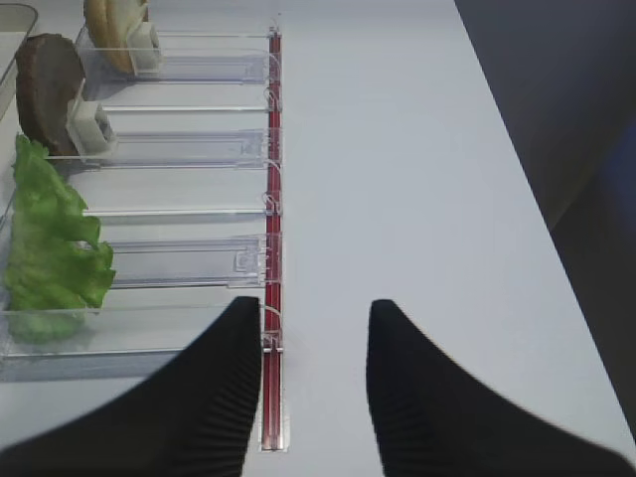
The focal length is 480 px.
depth from camera for pixel (88, 286)
Spell it out.
twenty-seven centimetres
Which is nearer in depth, pixel (244, 23) or pixel (443, 424)?
pixel (443, 424)
How far from pixel (244, 23) is pixel (88, 286)? Spell it out.
thirty-five centimetres
200 centimetres — is pixel (592, 118) closer than that to the camera?
yes
